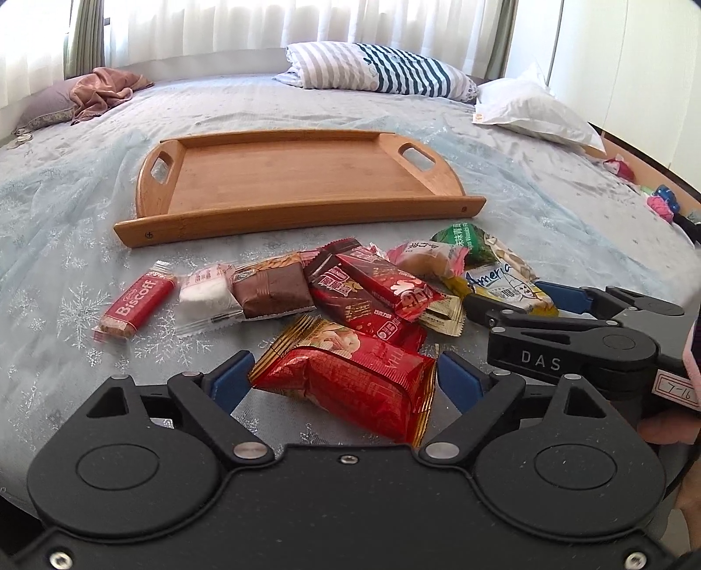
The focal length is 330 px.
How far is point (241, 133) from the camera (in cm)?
43.8
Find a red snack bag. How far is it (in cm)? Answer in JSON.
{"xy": [130, 311], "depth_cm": 17.4}
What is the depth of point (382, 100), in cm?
101.5
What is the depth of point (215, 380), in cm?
10.6
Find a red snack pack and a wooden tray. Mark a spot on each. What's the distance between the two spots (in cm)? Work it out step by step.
Red snack pack: pixel (361, 379), depth ≈ 13.6 cm
Wooden tray: pixel (254, 181), depth ≈ 34.7 cm
Offset in the image plane ≈ 18.8 cm
Depth offset = 34.7 - 13.6 = 21.1 cm
Distance = √(offset in the image plane² + depth offset²) = √(18.8² + 21.1²) = 28.3 cm
